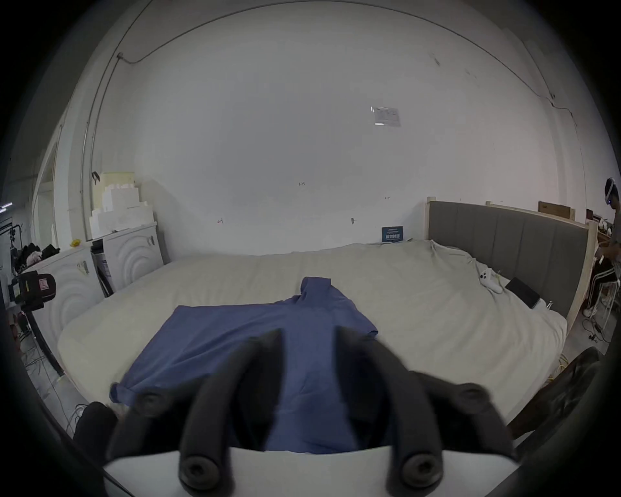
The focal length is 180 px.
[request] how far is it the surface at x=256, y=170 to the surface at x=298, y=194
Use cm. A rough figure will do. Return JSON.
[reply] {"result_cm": 35}
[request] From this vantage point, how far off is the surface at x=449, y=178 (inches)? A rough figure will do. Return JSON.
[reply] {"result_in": 47}
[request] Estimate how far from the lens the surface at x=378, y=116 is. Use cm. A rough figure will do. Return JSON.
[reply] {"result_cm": 108}
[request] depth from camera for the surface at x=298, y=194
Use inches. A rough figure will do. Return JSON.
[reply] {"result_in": 49}
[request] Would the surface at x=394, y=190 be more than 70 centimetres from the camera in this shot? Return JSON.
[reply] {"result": true}
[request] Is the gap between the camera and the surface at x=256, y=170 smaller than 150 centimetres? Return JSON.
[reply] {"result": true}
